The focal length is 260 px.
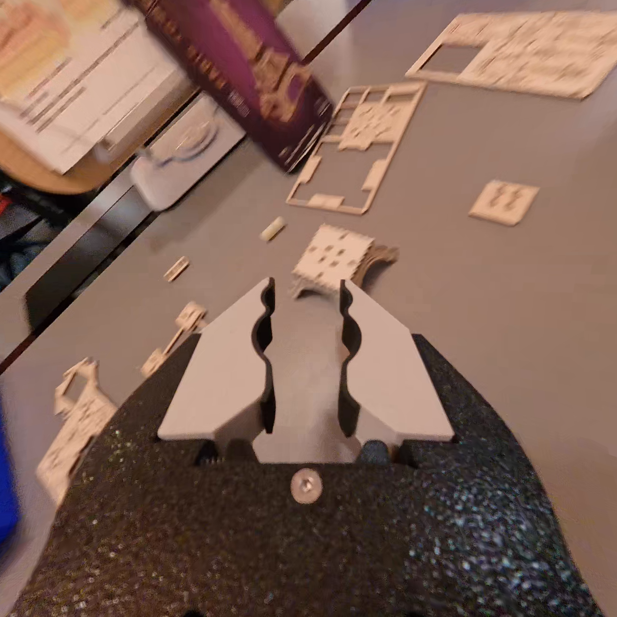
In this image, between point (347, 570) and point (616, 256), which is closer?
point (347, 570)

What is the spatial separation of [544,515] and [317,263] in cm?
17.3

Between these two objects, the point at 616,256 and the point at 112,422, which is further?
the point at 616,256

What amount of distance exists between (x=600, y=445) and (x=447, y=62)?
355 mm

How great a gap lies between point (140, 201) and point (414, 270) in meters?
0.403

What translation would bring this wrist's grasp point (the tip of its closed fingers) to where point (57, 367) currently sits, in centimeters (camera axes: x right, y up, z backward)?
(-30.7, -8.6, -16.4)

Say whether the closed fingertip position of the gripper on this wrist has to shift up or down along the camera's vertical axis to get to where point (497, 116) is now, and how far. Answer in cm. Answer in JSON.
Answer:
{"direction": "up", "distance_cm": 15.3}

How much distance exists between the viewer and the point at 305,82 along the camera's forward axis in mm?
267

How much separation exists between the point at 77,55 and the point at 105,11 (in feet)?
0.141

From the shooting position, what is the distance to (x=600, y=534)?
0.410 ft

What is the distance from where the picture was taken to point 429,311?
0.622ft

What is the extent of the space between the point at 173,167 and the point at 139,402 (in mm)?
417

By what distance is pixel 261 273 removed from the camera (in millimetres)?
257

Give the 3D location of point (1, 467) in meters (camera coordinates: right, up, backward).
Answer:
(-0.329, -0.170, -0.278)

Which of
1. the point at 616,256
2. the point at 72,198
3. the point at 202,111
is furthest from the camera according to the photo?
the point at 72,198

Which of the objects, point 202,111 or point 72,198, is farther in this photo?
point 72,198

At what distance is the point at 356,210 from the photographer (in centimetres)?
24.1

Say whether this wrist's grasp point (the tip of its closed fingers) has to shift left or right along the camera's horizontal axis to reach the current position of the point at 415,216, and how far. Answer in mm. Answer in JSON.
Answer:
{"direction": "right", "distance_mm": 92}

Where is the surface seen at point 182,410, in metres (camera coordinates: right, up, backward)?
(-0.033, -0.027, -0.068)

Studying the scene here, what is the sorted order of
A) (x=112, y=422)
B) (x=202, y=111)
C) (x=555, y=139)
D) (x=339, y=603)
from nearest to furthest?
(x=339, y=603), (x=112, y=422), (x=555, y=139), (x=202, y=111)

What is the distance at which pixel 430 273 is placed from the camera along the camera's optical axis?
0.653 feet

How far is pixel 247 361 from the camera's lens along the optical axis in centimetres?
8.3

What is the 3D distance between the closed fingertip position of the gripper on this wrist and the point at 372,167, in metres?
0.169

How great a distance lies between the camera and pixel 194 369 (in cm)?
8.0

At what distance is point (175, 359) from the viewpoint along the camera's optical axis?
8.3 cm

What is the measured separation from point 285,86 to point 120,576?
0.343 metres

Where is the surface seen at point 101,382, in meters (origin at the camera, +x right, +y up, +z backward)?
(-0.225, -0.080, -0.281)
